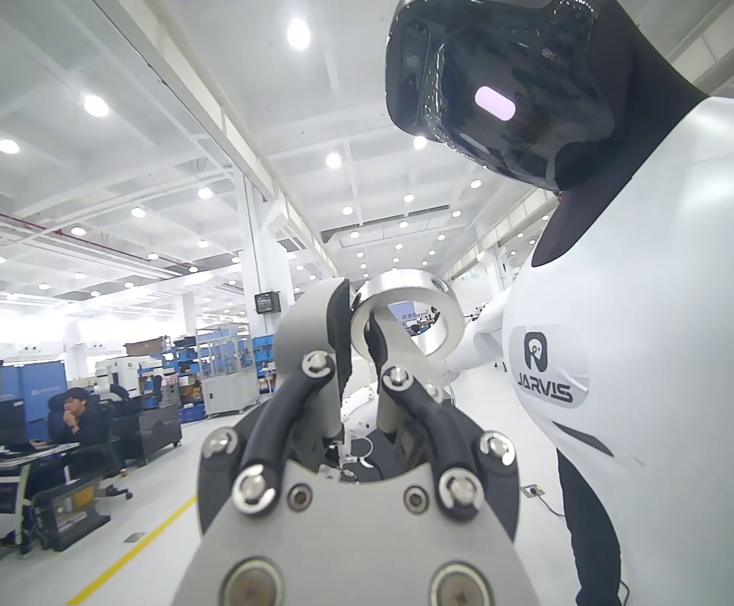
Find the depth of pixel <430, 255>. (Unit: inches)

343.6 inches

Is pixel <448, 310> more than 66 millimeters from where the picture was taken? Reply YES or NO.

YES

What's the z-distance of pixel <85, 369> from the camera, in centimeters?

566.6 centimeters

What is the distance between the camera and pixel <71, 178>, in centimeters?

438.2 centimeters

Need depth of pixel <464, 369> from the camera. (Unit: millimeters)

590 millimeters

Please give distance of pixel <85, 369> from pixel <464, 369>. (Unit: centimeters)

811.8 centimeters

